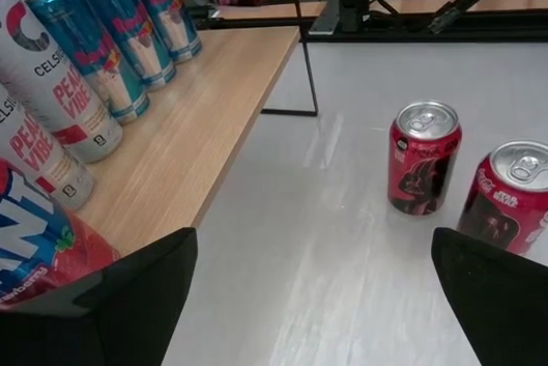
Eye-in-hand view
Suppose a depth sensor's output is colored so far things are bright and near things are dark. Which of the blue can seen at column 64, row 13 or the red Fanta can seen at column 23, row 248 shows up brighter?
the blue can
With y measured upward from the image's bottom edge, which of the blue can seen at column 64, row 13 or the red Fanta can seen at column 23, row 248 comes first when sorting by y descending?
the blue can
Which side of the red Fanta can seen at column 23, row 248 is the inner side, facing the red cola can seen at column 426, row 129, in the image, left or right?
right
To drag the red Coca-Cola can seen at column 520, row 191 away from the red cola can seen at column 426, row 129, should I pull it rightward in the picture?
yes
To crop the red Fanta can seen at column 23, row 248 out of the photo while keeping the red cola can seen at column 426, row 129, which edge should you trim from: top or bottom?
bottom
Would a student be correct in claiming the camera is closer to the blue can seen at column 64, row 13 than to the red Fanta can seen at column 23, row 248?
no
